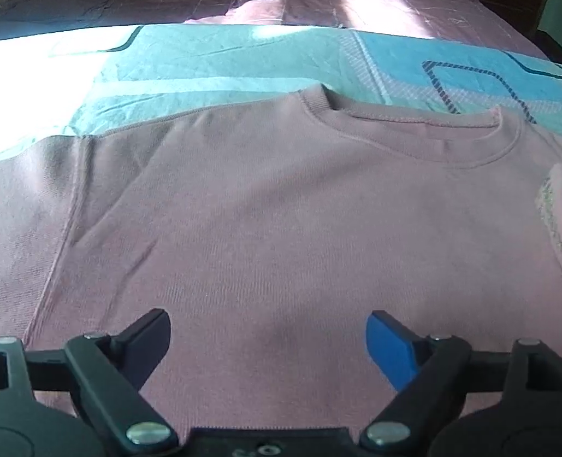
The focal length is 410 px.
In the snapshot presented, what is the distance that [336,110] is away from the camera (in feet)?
1.07

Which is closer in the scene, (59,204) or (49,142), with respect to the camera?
(59,204)

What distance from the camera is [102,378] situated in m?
0.08

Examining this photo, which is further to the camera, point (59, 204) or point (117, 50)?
point (117, 50)

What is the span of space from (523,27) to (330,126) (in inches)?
134.57

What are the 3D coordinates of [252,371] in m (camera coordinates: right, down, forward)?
(-0.013, 0.069, 0.188)

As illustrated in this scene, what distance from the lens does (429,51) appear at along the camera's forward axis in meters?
0.43

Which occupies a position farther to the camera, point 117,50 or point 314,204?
point 117,50

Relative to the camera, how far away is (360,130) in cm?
30.0

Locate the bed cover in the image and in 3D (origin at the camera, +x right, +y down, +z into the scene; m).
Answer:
(225, 68), at (-0.052, -0.152, 0.366)

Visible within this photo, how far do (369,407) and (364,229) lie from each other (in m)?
0.11

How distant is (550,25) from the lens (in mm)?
2514

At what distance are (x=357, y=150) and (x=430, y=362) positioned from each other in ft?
0.72

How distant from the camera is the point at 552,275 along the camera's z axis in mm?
231

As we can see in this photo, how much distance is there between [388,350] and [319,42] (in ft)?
1.24

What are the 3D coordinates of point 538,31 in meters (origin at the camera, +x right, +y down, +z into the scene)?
(2.178, -1.632, 2.629)

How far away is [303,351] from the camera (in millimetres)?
197

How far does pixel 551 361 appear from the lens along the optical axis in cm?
7.9
